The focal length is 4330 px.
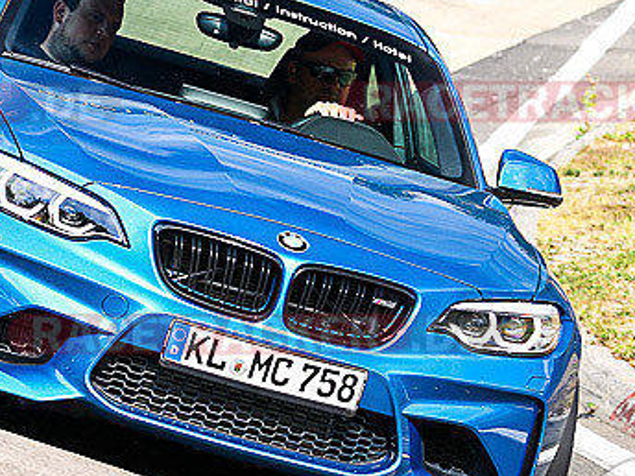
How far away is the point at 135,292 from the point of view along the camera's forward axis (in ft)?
37.8

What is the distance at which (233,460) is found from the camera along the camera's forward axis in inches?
466

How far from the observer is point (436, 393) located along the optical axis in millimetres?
11941

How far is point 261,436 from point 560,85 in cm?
1841

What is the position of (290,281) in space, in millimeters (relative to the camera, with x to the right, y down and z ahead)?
(-73, 118, 11763)

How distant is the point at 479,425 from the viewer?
1209 centimetres

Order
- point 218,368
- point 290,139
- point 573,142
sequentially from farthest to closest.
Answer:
point 573,142
point 290,139
point 218,368

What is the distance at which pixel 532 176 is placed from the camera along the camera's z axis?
14.9 meters

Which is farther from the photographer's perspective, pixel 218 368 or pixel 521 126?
pixel 521 126

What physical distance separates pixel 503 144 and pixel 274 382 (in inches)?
591

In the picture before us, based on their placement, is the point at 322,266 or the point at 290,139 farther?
the point at 290,139

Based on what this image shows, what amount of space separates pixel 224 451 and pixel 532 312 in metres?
1.20

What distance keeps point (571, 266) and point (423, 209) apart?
7.65 meters

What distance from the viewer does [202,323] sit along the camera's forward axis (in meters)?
11.6

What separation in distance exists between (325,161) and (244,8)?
1495 mm

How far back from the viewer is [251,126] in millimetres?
13978

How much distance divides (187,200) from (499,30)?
69.8 ft

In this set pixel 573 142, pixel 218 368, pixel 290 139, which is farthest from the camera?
pixel 573 142

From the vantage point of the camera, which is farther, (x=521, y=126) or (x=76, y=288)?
(x=521, y=126)

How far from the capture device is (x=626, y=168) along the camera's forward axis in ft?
83.4

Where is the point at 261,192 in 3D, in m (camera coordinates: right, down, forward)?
(-0.16, -0.13, 12.30)

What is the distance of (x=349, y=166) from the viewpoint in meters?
13.8

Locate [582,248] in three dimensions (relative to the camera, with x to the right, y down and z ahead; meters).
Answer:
(1.32, 0.05, 21.70)
